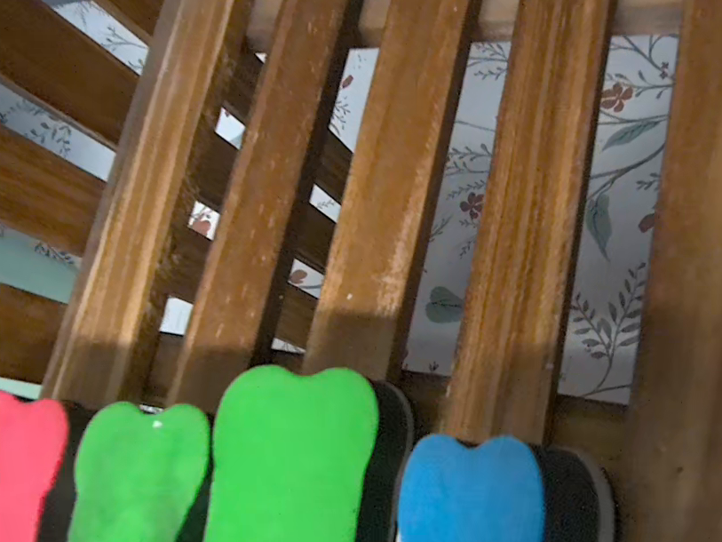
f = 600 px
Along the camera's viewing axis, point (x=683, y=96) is 12.7 cm out.
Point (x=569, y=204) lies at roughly 13.4 cm from the camera.
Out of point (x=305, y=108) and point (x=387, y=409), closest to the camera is point (x=387, y=409).
